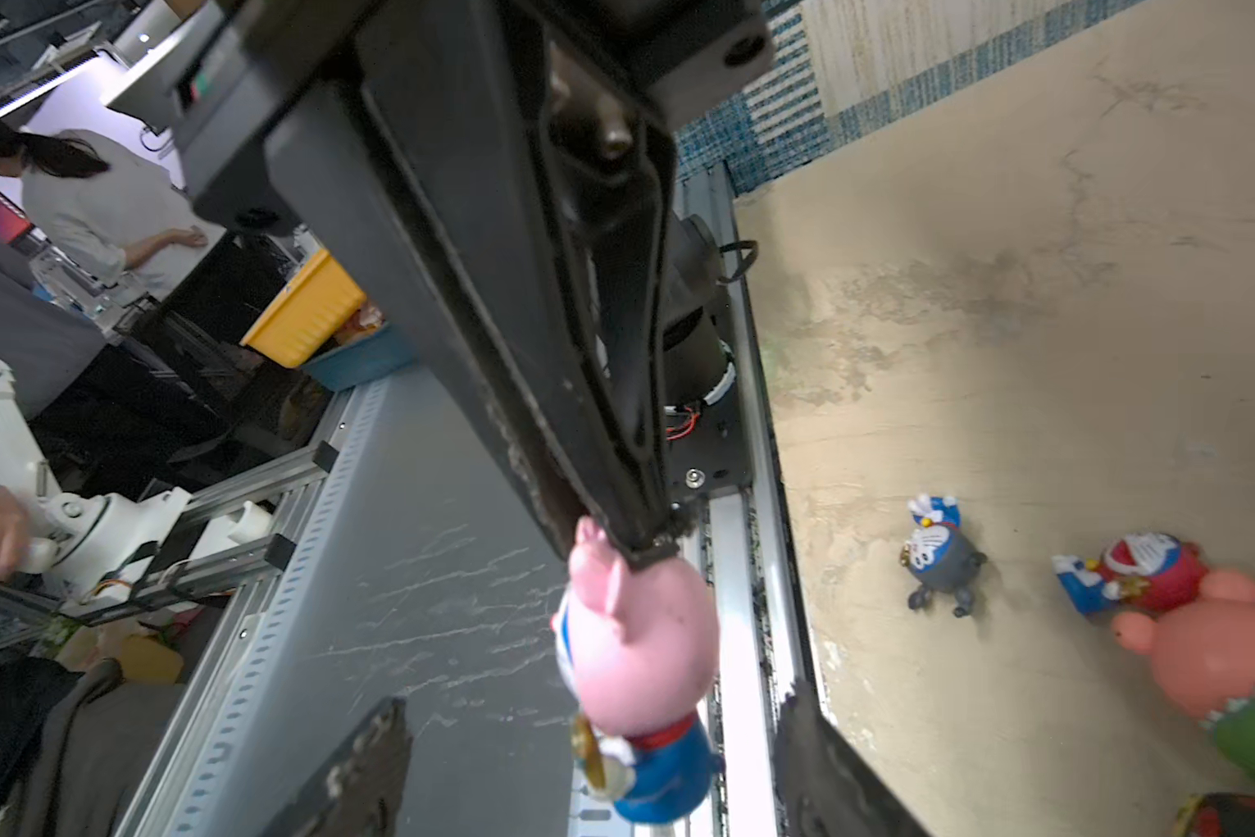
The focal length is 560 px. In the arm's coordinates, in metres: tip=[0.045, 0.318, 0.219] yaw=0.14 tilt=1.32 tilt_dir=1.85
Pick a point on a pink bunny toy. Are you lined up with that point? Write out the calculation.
Pink bunny toy: at (636, 625)
Spot straight below the gripper: (586, 734)
Error right in the picture ≈ 0.016 m
Error up in the picture ≈ 0.008 m
Picture right, in the arm's axes = (cos(yaw), sin(yaw)) = (cos(0.14), sin(0.14)) = (0.990, 0.140)
Picture up, in the arm's axes = (-sin(yaw), cos(yaw)) = (-0.140, 0.990)
Move = error right · picture right + error up · picture up = 0.016 · (0.990, 0.140) + 0.008 · (-0.140, 0.990) = (0.015, 0.010) m
Target = tip + move = (0.045, 0.318) + (0.015, 0.010) = (0.060, 0.328) m
Length of the move = √(0.015² + 0.010²) = 0.018 m
Lined up (within 0.02 m)? 0.018 < 0.02, so yes
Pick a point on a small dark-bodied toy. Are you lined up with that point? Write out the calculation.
Small dark-bodied toy: at (942, 557)
Spot straight below the gripper: (586, 734)
Error right in the picture ≈ 0.087 m
Error up in the picture ≈ 0.107 m
Picture right, in the arm's axes = (cos(yaw), sin(yaw)) = (cos(0.14), sin(0.14)) = (0.990, 0.140)
Picture up, in the arm's axes = (-sin(yaw), cos(yaw)) = (-0.140, 0.990)
Move = error right · picture right + error up · picture up = 0.087 · (0.990, 0.140) + 0.107 · (-0.140, 0.990) = (0.071, 0.118) m
Target = tip + move = (0.045, 0.318) + (0.071, 0.118) = (0.116, 0.436) m
Length of the move = √(0.071² + 0.118²) = 0.138 m
Lined up (within 0.02 m)? 0.138 ≥ 0.02, so no
